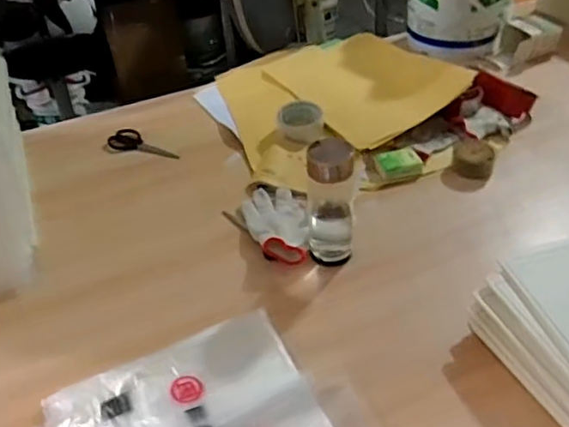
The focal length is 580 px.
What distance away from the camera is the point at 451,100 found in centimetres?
105.4

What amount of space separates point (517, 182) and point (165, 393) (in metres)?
0.682

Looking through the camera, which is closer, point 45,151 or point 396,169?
point 396,169

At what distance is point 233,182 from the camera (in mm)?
1053

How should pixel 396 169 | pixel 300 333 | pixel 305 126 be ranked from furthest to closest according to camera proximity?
pixel 305 126 > pixel 396 169 > pixel 300 333

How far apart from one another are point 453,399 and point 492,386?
5.2 centimetres

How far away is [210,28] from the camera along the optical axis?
272.3 cm

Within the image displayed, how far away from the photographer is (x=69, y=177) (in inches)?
42.50

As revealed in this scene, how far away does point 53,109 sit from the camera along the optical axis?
242.4cm

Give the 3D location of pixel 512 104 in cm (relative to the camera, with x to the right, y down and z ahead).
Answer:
(43.6, -20.9, 111.7)

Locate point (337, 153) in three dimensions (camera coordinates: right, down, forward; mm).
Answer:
(71, -79, 772)

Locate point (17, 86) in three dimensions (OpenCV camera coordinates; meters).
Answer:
(-1.110, -0.530, 2.405)

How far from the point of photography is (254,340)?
75.8 cm

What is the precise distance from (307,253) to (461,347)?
25.4 cm

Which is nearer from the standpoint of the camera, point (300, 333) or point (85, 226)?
point (300, 333)

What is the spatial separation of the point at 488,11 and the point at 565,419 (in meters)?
0.903

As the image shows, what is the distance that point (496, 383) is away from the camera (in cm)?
70.0

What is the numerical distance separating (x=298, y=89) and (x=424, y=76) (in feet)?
0.837

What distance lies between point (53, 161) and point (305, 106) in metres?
0.490

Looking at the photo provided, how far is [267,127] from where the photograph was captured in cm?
112.6

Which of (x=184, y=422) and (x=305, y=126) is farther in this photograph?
(x=305, y=126)

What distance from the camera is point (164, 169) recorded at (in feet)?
3.600

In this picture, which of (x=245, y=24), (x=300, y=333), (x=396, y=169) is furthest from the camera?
(x=245, y=24)
